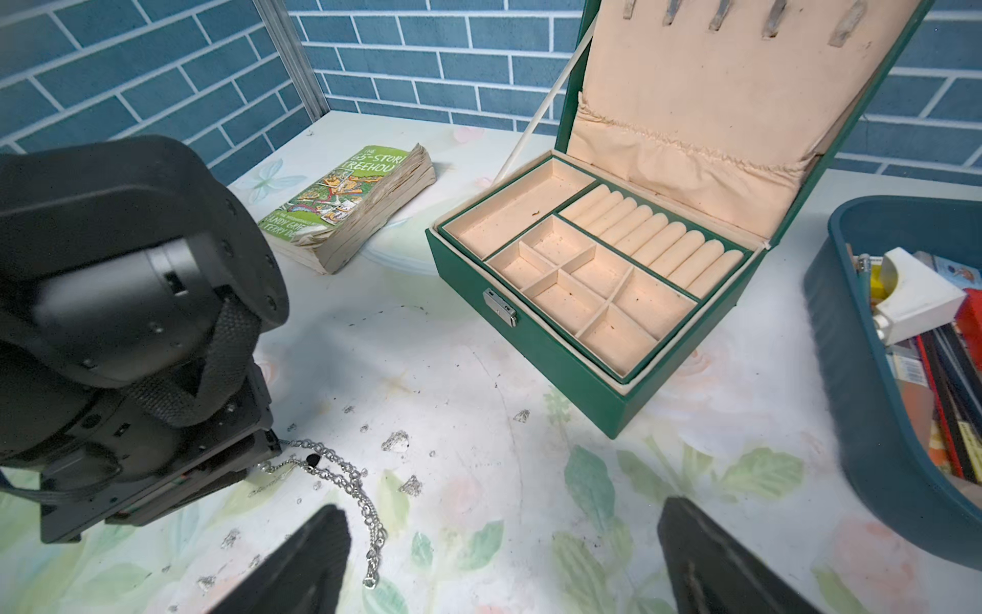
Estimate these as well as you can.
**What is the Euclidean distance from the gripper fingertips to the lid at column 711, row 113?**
33.7 cm.

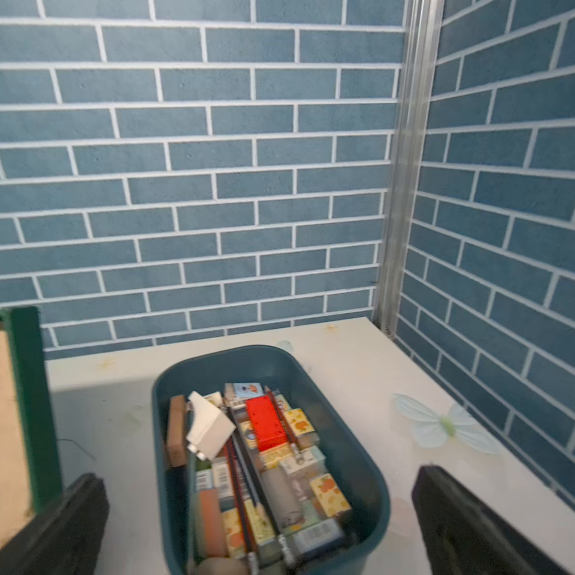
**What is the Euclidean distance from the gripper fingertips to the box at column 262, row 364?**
33.0 cm.

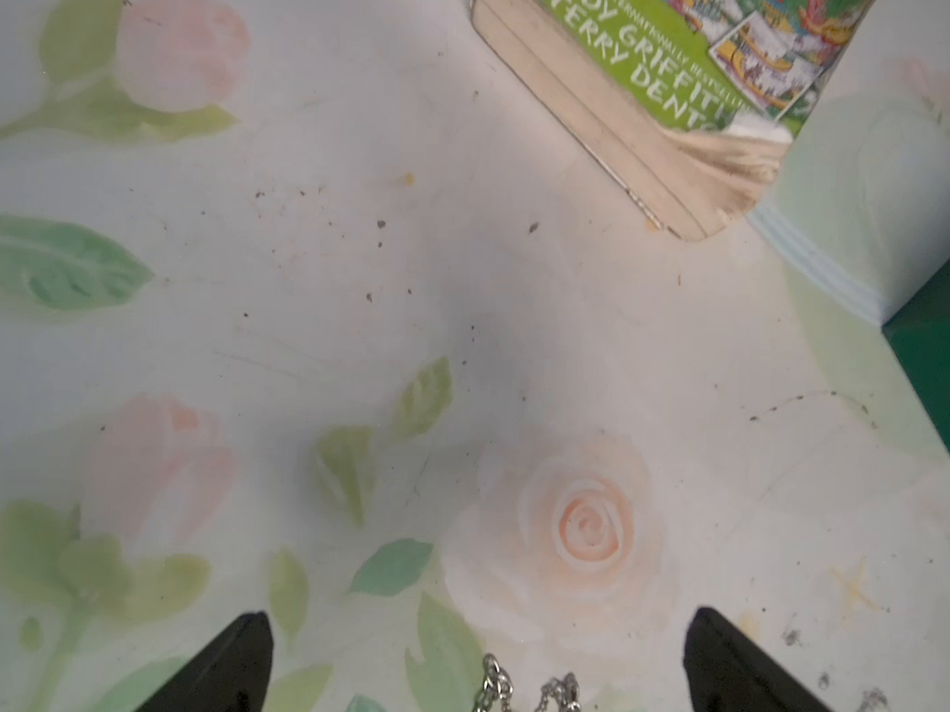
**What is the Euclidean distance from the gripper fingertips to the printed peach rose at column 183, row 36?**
19.1 cm.

